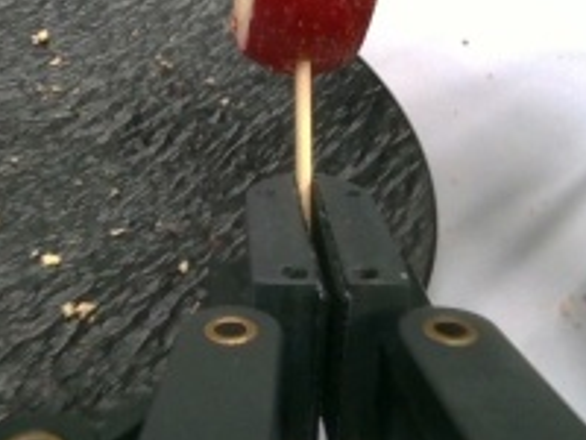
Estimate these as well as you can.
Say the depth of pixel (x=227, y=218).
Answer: ~19.0 cm
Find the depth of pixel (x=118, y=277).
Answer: ~16.5 cm
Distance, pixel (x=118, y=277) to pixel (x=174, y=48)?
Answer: ~10.4 cm
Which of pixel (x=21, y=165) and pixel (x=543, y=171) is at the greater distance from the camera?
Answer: pixel (x=543, y=171)
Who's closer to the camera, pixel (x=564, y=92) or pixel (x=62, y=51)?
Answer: pixel (x=62, y=51)
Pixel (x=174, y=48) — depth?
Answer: ~23.2 cm
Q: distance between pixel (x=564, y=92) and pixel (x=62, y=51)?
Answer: ~23.9 cm
